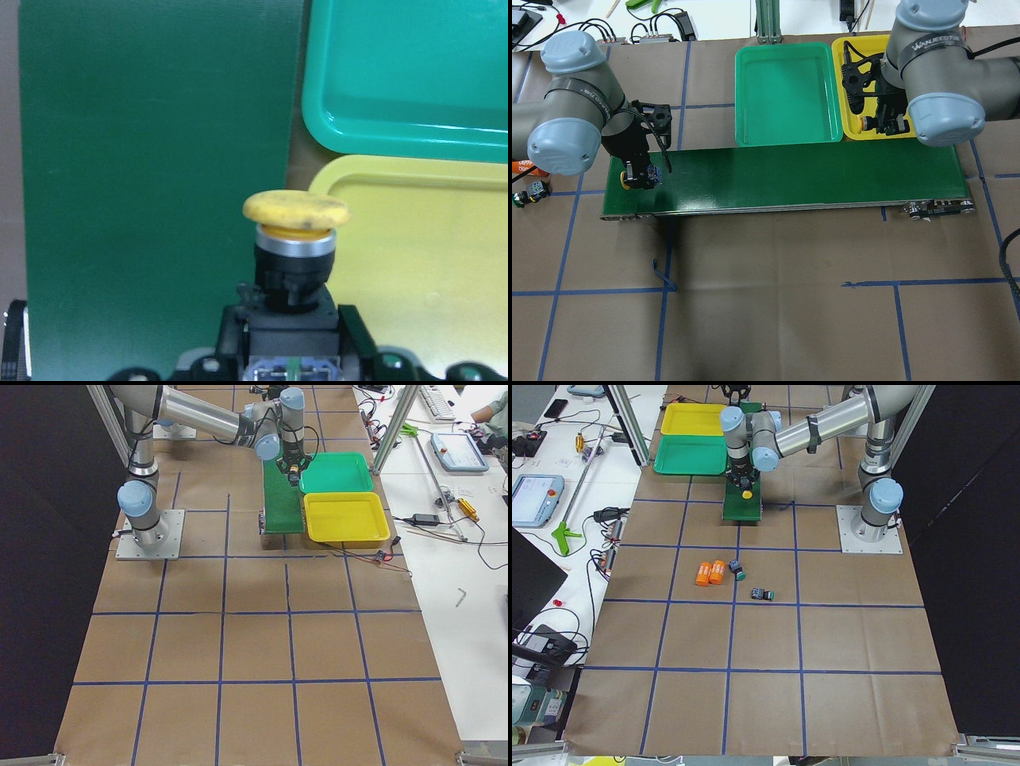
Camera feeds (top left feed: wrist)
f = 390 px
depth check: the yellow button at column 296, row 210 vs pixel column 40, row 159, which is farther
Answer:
pixel column 40, row 159
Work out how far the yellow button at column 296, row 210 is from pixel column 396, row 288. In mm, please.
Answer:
241
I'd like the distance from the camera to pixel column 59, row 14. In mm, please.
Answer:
203
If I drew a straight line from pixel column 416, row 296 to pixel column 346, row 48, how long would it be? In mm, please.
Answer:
222
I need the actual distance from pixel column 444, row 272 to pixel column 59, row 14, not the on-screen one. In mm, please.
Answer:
347
